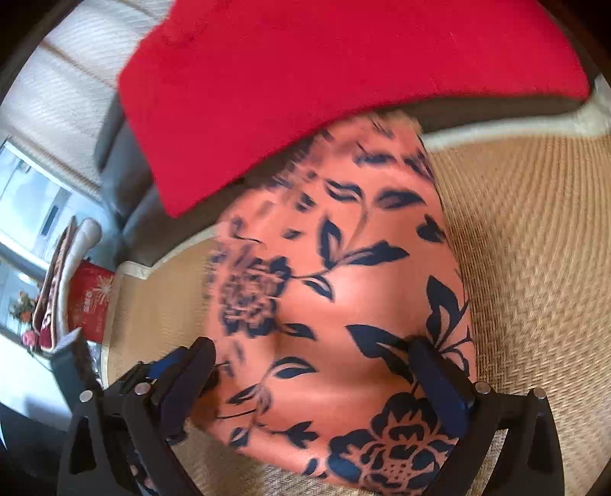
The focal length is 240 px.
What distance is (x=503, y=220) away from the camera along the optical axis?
0.166 m

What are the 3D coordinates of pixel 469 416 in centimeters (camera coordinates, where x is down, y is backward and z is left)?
(5.5, -5.2, -5.7)

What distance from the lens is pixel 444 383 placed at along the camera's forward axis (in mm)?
73

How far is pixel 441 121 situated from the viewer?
21.5 cm

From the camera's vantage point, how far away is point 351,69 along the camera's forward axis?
20.9 cm

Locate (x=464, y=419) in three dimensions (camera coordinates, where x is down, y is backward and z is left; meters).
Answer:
(0.056, -0.053, -0.056)

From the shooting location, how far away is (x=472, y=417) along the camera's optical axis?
5.1cm

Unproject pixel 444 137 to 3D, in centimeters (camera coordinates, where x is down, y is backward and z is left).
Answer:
(-15.5, -22.7, -17.6)

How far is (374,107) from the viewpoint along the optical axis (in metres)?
0.231

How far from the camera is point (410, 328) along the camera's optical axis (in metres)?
0.109

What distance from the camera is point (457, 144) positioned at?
219 millimetres

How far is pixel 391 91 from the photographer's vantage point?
20.9 centimetres
